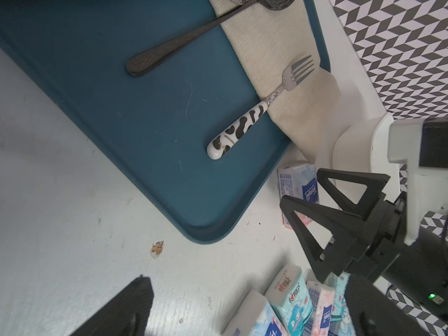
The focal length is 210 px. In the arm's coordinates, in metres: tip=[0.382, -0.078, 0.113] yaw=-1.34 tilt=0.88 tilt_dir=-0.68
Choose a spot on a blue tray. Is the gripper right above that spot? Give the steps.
Blue tray: at (118, 95)
Going straight down, the gripper lands at: (153, 232)
Offset right in the image ≈ -0.028 m
Offset up in the image ≈ 0.094 m
Image right, in the arm's axes = (cos(yaw), sin(yaw)) = (cos(-1.34), sin(-1.34)) = (0.229, -0.973)
Image up, in the arm's axes = (-sin(yaw), cos(yaw)) = (0.973, 0.229)
Move = offset right × image right + offset up × image up = -0.028 × (0.229, -0.973) + 0.094 × (0.973, 0.229) = (0.085, 0.049) m
Target = tip + move = (0.382, -0.078) + (0.085, 0.049) = (0.467, -0.029) m
Distance to move = √(0.085² + 0.049²) = 0.098 m
Lined up (within 0.02 m)? 0.098 ≥ 0.02, so no
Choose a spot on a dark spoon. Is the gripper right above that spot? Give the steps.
Dark spoon: at (198, 31)
Going straight down, the gripper lands at: (153, 232)
Offset right in the image ≈ 0.028 m
Offset up in the image ≈ 0.154 m
Image right, in the arm's axes = (cos(yaw), sin(yaw)) = (cos(-1.34), sin(-1.34)) = (0.229, -0.973)
Image up, in the arm's axes = (-sin(yaw), cos(yaw)) = (0.973, 0.229)
Move = offset right × image right + offset up × image up = 0.028 × (0.229, -0.973) + 0.154 × (0.973, 0.229) = (0.156, 0.008) m
Target = tip + move = (0.382, -0.078) + (0.156, 0.008) = (0.538, -0.070) m
Distance to move = √(0.156² + 0.008²) = 0.156 m
Lined up (within 0.02 m)? 0.156 ≥ 0.02, so no
